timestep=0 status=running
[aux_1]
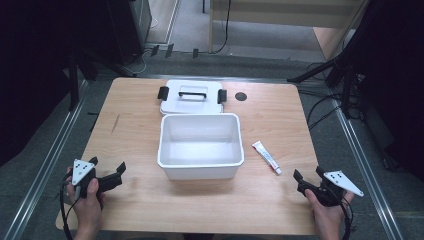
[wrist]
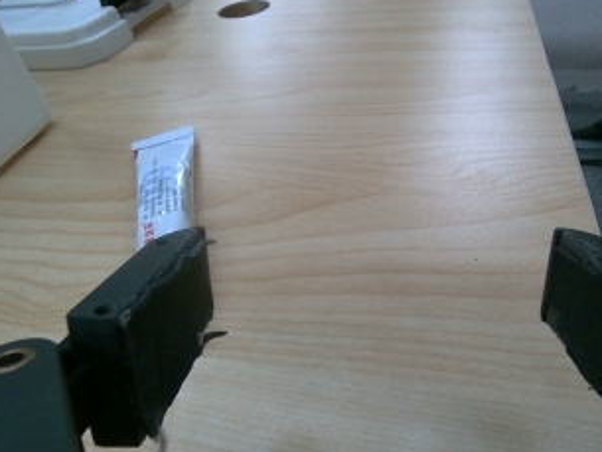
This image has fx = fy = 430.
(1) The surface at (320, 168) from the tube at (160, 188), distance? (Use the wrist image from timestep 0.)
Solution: 73 mm
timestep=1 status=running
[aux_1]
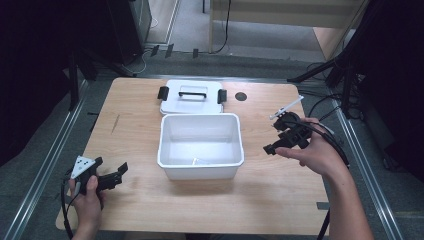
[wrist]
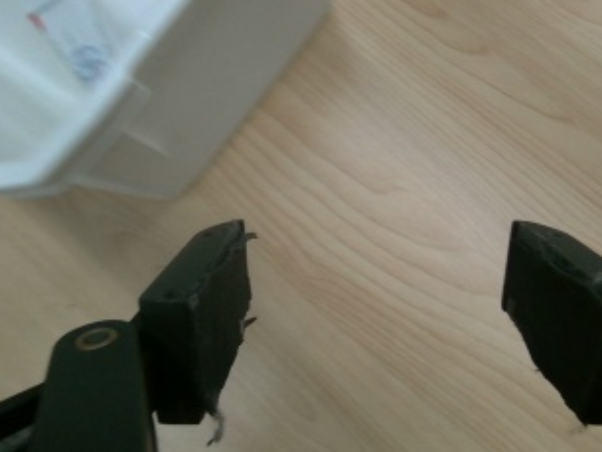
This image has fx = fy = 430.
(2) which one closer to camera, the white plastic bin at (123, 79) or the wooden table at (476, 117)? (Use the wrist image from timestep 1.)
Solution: The white plastic bin
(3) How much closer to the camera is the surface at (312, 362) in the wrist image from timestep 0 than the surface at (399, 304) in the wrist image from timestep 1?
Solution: 104 mm
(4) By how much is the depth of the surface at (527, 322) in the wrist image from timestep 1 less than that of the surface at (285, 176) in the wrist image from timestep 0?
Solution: 122 mm
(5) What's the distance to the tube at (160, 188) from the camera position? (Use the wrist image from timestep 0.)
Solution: 190 mm
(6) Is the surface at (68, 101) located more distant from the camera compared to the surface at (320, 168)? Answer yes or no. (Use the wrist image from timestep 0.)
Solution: Yes
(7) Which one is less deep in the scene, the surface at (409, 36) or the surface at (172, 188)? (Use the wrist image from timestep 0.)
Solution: The surface at (172, 188)
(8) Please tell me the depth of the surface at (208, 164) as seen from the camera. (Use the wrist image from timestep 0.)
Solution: 227 mm
